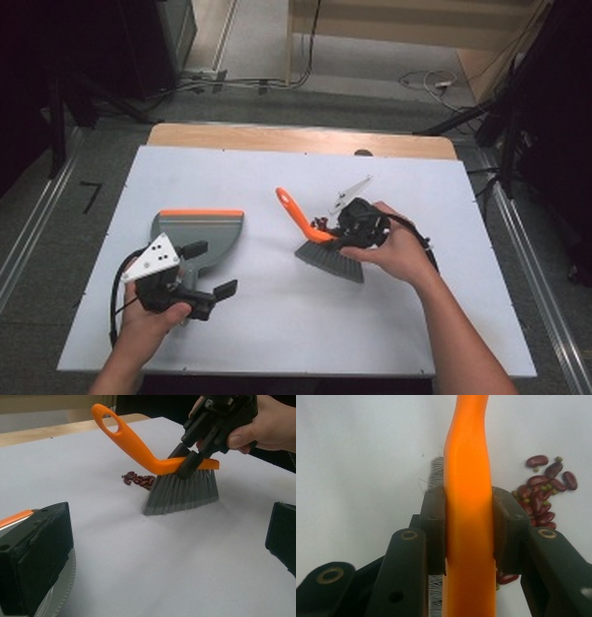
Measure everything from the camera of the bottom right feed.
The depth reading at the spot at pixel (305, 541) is 0.17 m.
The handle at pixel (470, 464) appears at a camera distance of 0.08 m.
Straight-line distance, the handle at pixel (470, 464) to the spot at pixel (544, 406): 0.13 m.
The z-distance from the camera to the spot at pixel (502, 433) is 0.17 m.
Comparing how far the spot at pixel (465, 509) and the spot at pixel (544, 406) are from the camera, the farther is the spot at pixel (544, 406).
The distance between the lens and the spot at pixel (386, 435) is 0.18 m.
